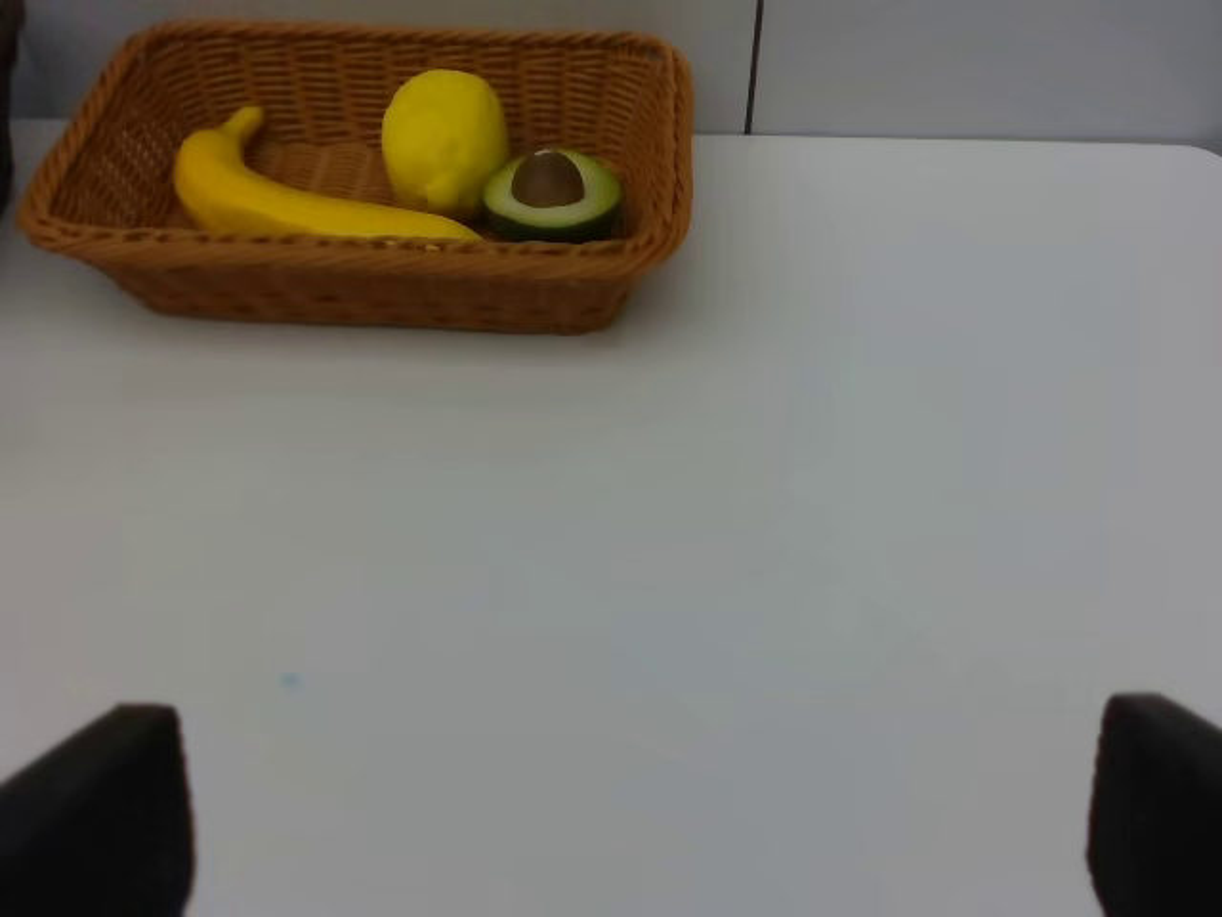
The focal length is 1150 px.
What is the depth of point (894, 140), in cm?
66.9
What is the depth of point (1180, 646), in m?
0.429
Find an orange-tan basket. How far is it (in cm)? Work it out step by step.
Pixel: (365, 287)
Edge pixels: (38, 167), (693, 186)
Apparent size = sqrt((693 - 38)^2 + (186 - 167)^2) = 655 px
Physical size ≈ 29.8 cm
Distance from the camera = focal length * physical size / apparent size = 1150 * 29.8 / 655 = 52.3 cm
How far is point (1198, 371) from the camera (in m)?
0.532
